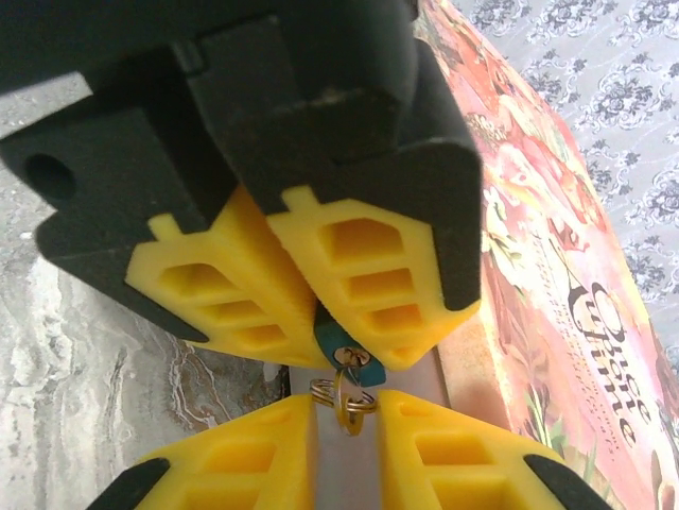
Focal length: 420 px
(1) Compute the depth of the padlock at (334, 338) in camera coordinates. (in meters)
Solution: ~0.08 m
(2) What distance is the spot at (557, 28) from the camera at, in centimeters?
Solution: ~46 cm
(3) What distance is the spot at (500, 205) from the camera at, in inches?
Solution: ~6 in
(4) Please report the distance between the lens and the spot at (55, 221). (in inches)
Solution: ~2 in
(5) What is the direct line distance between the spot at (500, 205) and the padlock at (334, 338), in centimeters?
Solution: ~9 cm
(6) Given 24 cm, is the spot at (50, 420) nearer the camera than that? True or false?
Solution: True
